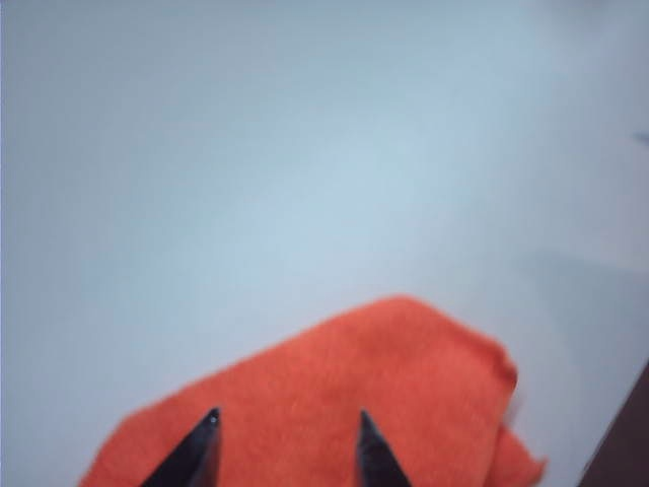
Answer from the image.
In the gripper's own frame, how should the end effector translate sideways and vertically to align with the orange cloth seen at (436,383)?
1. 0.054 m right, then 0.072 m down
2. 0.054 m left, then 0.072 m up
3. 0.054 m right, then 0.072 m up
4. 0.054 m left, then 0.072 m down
1
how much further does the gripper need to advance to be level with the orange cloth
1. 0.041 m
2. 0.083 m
2
